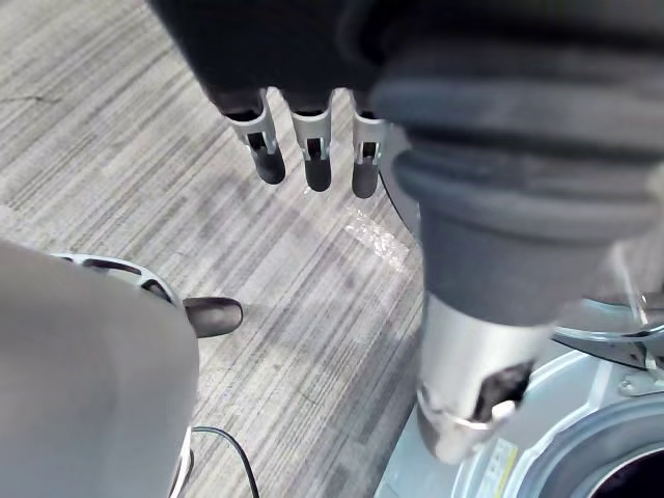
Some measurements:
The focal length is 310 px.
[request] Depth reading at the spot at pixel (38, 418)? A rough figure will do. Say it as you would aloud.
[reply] five inches
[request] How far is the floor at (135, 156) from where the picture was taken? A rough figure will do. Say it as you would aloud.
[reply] twenty-two inches
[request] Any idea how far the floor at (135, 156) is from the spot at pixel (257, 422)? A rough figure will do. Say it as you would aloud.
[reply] twenty inches
